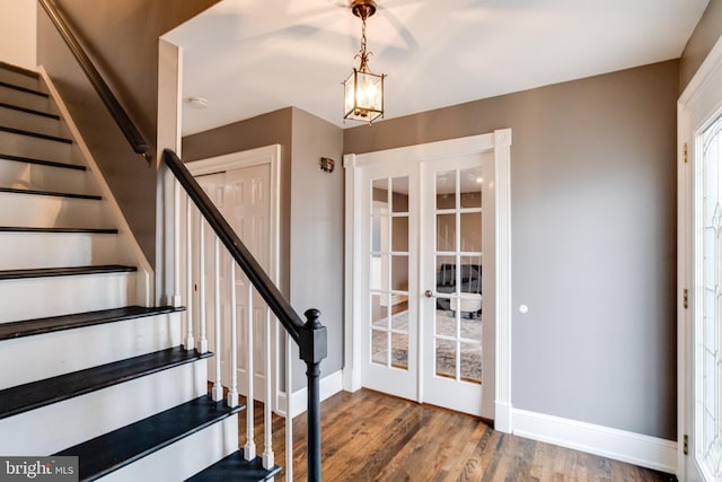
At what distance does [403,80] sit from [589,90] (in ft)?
3.97

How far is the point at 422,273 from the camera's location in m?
3.00

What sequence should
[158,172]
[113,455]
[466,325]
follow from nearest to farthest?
[113,455]
[158,172]
[466,325]

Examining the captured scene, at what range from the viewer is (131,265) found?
71.4 inches

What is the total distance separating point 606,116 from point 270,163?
7.91 ft

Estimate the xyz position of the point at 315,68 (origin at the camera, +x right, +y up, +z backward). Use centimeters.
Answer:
(-29, 108, -223)

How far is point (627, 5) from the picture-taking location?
162 cm

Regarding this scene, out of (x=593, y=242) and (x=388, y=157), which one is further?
(x=388, y=157)

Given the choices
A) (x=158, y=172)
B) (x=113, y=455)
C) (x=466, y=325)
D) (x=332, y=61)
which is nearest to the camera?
(x=113, y=455)

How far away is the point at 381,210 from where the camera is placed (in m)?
3.20

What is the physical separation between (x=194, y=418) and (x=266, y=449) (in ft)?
1.07

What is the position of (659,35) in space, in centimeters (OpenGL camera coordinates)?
(156, 107, -186)

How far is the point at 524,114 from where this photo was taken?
99.5 inches

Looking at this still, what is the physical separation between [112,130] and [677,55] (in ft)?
10.6

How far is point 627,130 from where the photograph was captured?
222 centimetres

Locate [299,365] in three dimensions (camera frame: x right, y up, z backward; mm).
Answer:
(-499, -1007, -2891)

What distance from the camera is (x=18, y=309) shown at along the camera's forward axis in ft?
4.67

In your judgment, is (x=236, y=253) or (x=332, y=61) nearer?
(x=236, y=253)

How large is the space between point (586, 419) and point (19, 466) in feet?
9.34

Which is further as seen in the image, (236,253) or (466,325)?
(466,325)

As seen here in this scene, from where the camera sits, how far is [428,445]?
2381mm

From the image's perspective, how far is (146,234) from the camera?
1804mm

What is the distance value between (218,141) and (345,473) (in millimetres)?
2867
